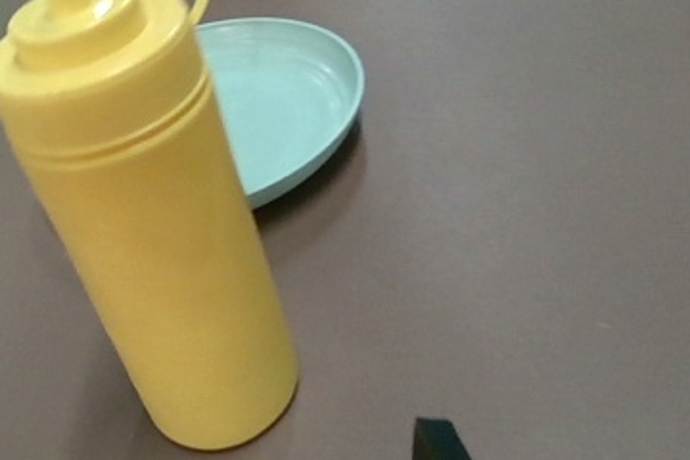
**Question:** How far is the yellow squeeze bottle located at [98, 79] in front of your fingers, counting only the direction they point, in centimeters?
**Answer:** 3.8 cm

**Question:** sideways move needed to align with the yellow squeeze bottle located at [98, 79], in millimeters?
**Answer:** 28 mm left

